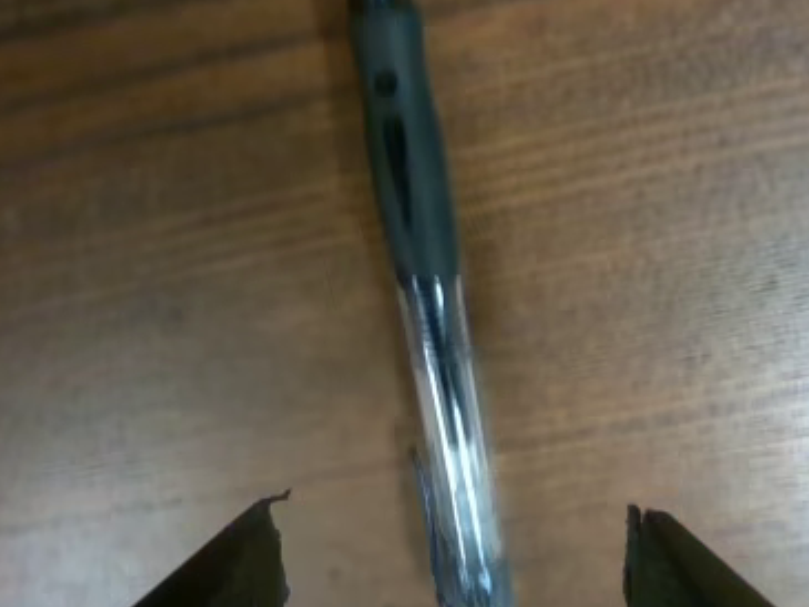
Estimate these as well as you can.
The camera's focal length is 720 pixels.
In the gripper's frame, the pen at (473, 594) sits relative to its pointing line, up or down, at 39 mm down.
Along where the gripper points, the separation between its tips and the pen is 27 mm.
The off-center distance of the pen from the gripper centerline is 3 mm to the right.
